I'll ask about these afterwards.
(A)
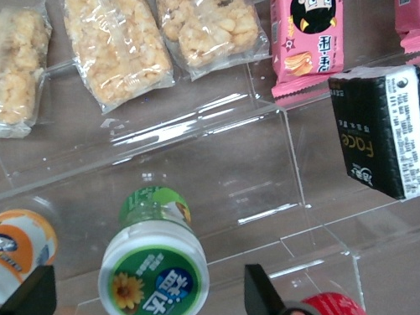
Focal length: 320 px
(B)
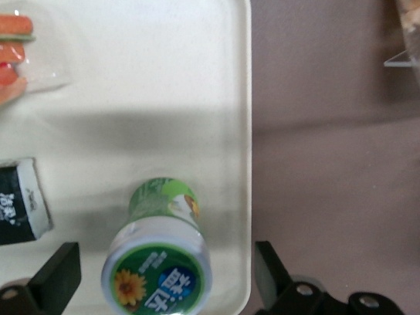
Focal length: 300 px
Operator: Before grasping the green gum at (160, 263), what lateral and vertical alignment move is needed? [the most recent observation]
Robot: 0.4 cm left, 0.2 cm down
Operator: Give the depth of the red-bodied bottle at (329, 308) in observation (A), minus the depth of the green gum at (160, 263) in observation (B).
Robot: 3.3 cm
